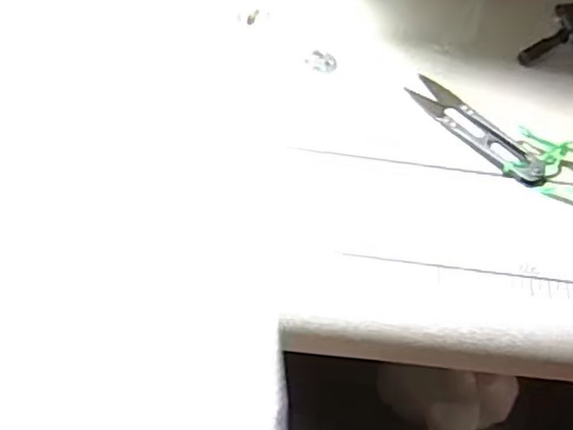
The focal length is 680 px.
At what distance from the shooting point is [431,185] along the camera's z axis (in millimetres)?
383

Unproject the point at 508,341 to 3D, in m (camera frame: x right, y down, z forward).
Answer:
(0.115, 0.066, 0.340)

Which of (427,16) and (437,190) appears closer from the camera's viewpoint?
(437,190)

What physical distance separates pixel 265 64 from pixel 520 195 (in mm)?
174

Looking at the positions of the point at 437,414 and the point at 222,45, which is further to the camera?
the point at 437,414

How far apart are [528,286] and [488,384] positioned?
0.178m

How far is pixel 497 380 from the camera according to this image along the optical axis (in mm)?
495

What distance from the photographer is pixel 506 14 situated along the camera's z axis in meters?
0.468

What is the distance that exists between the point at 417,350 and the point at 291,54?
202 mm

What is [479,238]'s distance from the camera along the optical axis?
36.1cm

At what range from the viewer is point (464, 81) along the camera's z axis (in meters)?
0.422

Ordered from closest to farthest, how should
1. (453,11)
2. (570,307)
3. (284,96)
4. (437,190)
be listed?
(570,307), (437,190), (284,96), (453,11)

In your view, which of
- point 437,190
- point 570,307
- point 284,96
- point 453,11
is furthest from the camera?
point 453,11

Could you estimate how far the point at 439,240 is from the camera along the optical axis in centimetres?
36.5

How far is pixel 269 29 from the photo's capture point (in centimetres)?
43.4

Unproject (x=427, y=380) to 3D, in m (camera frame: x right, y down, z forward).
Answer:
(0.107, 0.125, 0.501)

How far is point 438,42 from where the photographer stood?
0.446m

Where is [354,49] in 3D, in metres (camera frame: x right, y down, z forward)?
(0.044, -0.105, 0.435)

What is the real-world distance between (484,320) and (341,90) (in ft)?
0.555

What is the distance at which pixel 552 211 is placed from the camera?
372 millimetres

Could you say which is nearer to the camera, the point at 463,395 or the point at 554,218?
the point at 554,218

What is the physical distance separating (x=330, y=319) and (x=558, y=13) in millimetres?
285

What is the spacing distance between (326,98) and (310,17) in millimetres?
60
